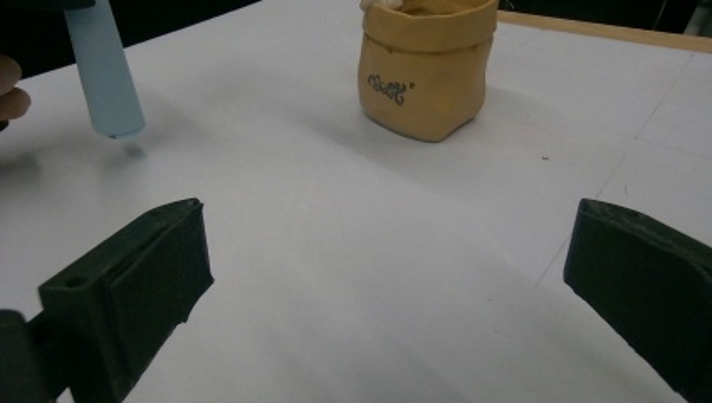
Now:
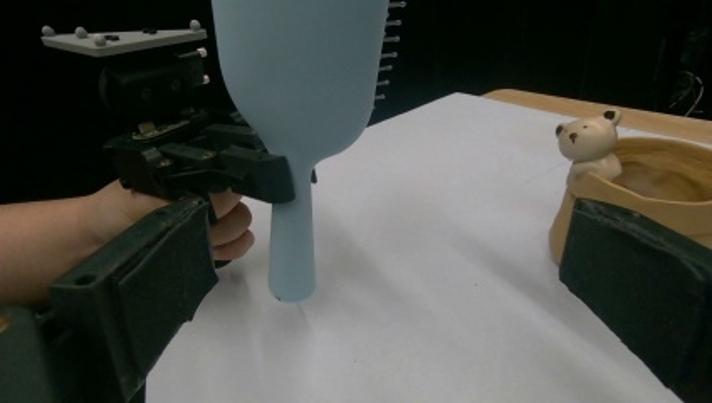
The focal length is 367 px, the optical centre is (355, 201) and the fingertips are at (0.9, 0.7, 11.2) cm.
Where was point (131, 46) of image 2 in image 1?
out of view
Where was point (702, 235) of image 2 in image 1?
[455, 51]
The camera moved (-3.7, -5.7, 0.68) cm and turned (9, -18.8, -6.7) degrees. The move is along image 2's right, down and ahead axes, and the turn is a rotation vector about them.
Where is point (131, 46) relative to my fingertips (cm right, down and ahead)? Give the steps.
In image 1: out of view, so can't triangulate
Depth ≈ 19.2 cm
Right of the camera ≈ -11.9 cm
Down from the camera ≈ -8.2 cm
From the fingertips = (right, down, depth) - fingertips = (-11.9, -8.2, 19.2) - (0.9, 0.7, 11.2) = (-12.8, -8.9, 8.0) cm
Would the fingertips close on that exact spot? no
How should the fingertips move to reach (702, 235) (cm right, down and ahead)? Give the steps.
In image 1: (455, 51)
Lens distortion: small
Corrected for the turn = (455, 51) rotated by (-9, 18.8, 6.7) degrees = (610, 118)
Disparity in y = 118 - 235 = -117 px
Pixels from centre = 118 - 201 = -83 px
Depth = (focal length * move down - pixels from centre * move ahead) / disparity = (367 * (-5.7) - (-83) * 0.68) / (-117) = (-2091.9 - (-56.44)) / (-117) = -2035.46 / (-117) = 17.4 cm
Right of the camera ≈ 16.7 cm
Down from the camera ≈ 1.7 cm
From the fingertips = (right, down, depth) - fingertips = (16.7, 1.7, 17.4) - (0.9, 0.7, 11.2) = (15.8, 1.0, 6.2) cm
Would the fingertips close on that exact spot? no
